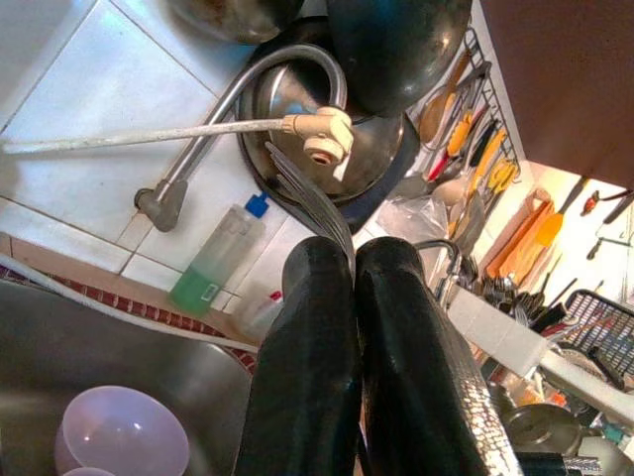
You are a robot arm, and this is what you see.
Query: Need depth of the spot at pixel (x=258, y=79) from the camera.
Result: 0.506 metres
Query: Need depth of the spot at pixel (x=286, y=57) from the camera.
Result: 0.469 metres
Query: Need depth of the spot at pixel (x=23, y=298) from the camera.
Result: 0.387 metres
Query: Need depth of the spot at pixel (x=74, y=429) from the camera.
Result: 0.400 metres
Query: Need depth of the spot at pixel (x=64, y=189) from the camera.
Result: 0.451 metres
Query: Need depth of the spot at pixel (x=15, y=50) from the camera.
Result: 0.377 metres
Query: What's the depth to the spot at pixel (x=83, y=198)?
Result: 0.468 metres
